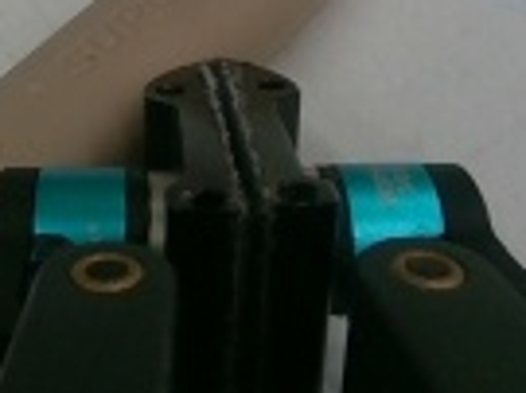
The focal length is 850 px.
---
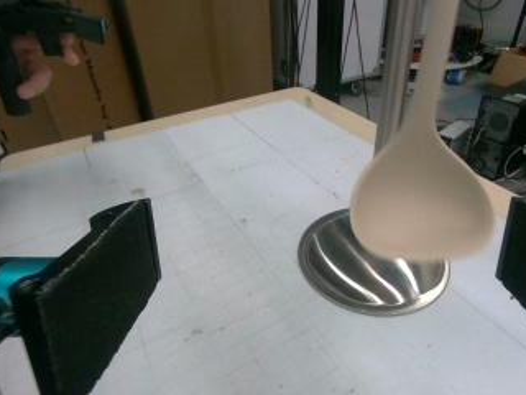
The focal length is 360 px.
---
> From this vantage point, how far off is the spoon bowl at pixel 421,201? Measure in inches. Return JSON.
{"answer_in": 8.2}
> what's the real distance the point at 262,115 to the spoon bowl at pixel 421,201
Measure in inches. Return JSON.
{"answer_in": 18.9}
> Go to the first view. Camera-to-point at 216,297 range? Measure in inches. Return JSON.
{"answer_in": 2.9}
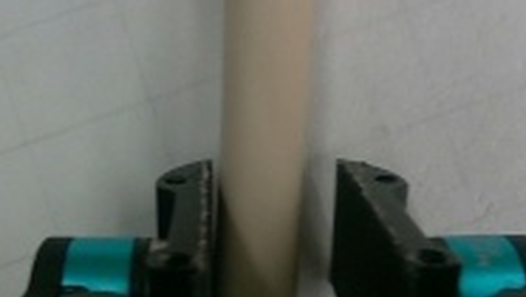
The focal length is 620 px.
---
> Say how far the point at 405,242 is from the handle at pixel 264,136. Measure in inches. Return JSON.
{"answer_in": 1.1}
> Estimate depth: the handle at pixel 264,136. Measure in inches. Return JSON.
{"answer_in": 3.5}
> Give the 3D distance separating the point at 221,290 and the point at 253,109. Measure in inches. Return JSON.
{"answer_in": 1.0}
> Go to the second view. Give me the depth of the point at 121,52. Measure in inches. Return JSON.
{"answer_in": 64.9}
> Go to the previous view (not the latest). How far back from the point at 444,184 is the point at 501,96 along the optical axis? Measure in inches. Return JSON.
{"answer_in": 49.1}
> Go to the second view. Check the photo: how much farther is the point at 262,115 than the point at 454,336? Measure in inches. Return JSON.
{"answer_in": 15.1}
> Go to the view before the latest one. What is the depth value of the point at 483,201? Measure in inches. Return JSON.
{"answer_in": 7.8}
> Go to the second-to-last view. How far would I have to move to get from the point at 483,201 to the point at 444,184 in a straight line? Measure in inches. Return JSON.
{"answer_in": 0.9}
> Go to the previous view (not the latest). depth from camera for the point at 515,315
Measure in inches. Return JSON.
{"answer_in": 11.0}
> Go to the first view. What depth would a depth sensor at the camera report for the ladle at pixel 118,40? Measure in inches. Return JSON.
{"answer_in": 3.8}
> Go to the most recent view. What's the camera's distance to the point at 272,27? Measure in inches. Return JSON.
{"answer_in": 3.6}
